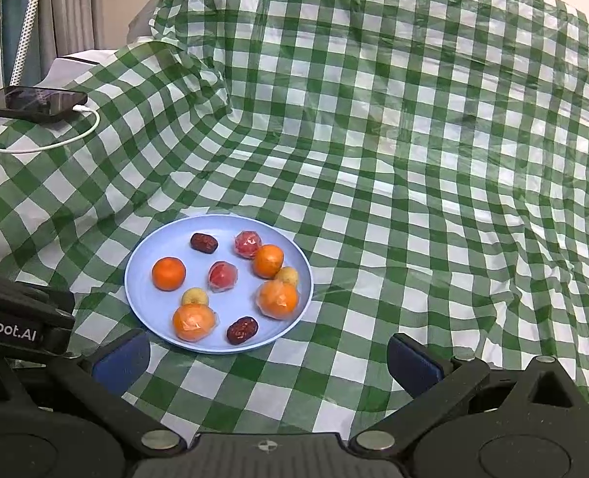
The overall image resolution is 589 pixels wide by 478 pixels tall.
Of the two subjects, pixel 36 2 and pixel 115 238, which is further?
pixel 36 2

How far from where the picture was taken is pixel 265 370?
32.3 centimetres

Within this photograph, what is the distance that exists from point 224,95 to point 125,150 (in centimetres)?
26.4

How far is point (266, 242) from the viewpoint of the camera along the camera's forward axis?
443 mm

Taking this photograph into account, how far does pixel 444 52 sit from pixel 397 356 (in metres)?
0.663

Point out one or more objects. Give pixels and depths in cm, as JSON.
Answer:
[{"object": "black phone", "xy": [31, 103], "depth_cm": 34.1}, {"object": "light blue plate", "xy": [145, 307], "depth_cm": 34.6}]

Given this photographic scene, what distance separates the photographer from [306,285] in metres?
0.389

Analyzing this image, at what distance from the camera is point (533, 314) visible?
41.6 cm

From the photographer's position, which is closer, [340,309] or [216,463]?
[216,463]

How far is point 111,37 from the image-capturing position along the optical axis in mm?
908

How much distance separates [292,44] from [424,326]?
550 millimetres

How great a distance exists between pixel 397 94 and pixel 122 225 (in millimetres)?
533

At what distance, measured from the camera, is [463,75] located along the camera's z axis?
601mm

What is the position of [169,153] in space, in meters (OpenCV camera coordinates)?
(-0.196, -0.136, 0.544)

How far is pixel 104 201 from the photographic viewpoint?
1.297ft

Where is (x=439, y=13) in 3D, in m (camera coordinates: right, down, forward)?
(0.284, -0.428, 0.559)

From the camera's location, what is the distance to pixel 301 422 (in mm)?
284
